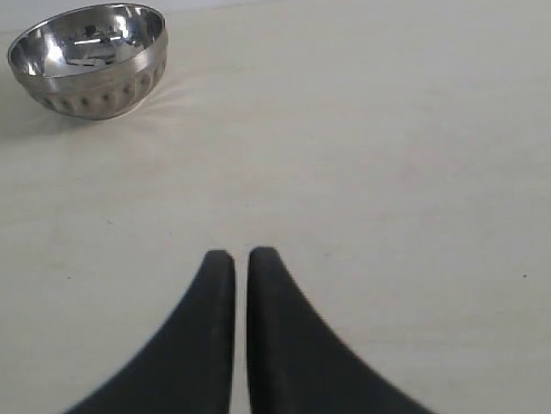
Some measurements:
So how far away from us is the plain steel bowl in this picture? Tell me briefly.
About 50.7 cm from the camera.

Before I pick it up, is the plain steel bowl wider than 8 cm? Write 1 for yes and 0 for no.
1

